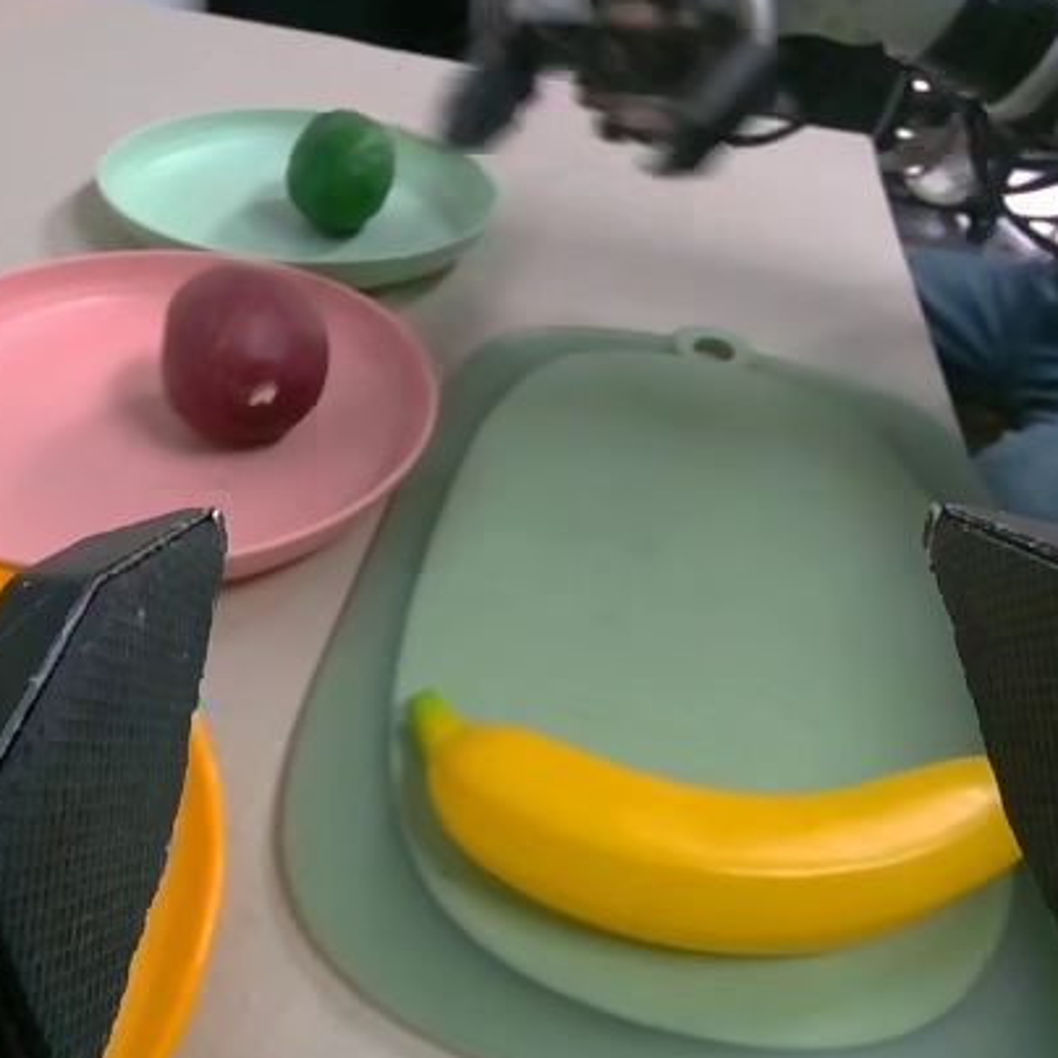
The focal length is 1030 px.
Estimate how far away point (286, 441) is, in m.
0.360
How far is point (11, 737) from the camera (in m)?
0.062
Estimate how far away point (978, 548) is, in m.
0.093
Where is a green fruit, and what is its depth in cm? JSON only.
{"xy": [344, 171], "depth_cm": 49.0}
